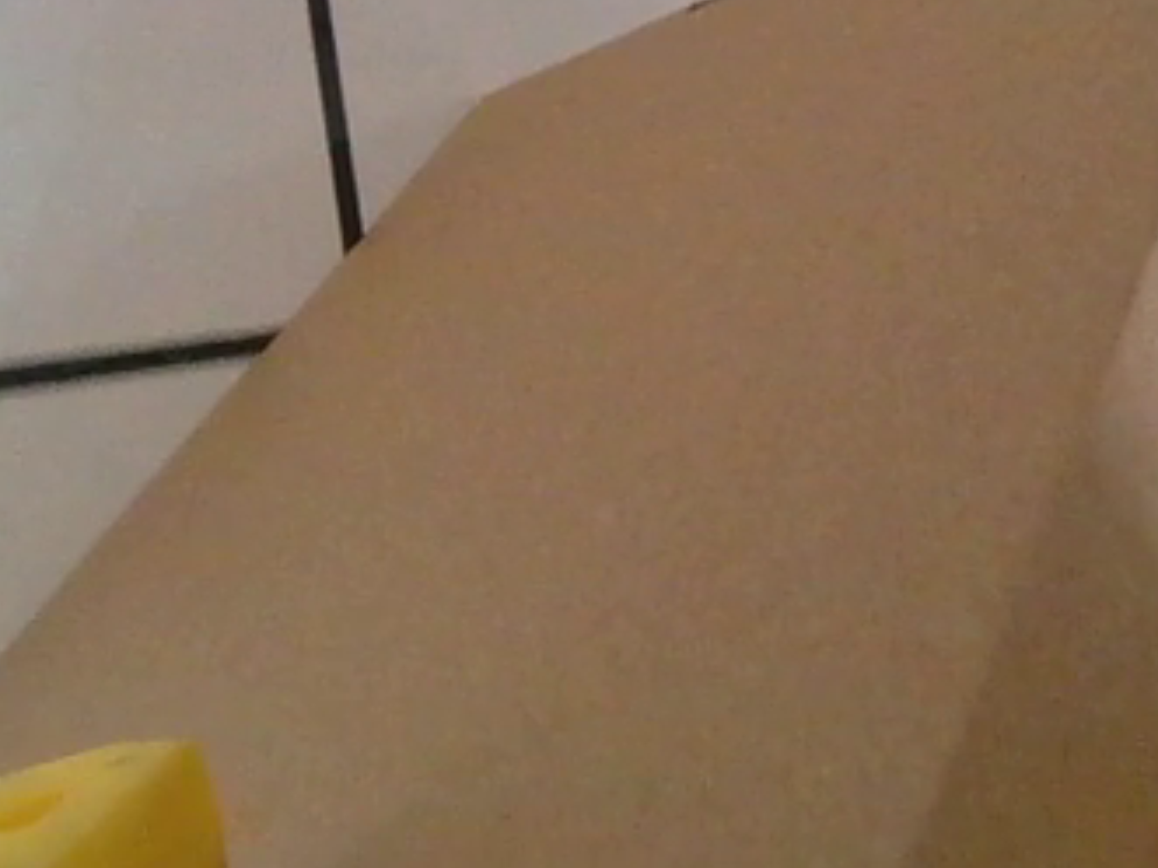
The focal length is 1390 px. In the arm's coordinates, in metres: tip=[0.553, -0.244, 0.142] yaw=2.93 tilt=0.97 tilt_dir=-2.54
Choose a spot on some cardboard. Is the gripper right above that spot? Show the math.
Cardboard: pixel (767, 607)
Spot straight below the gripper: (756, 813)
Offset right in the image: about -0.002 m
Offset up in the image: about 0.014 m
Image right, in the arm's axes = (cos(yaw), sin(yaw)) = (cos(2.93), sin(2.93)) = (-0.978, 0.210)
Image up, in the arm's axes = (-sin(yaw), cos(yaw)) = (-0.210, -0.978)
Move = offset right * image right + offset up * image up = -0.002 * (-0.978, 0.210) + 0.014 * (-0.210, -0.978) = (-0.001, -0.014) m
Target = tip + move = (0.553, -0.244) + (-0.001, -0.014) = (0.552, -0.258) m
Length of the move = sqrt((-0.001)^2 + (-0.014)^2) = 0.014 m
Lined up (within 0.02 m)? 0.014 < 0.02, so yes
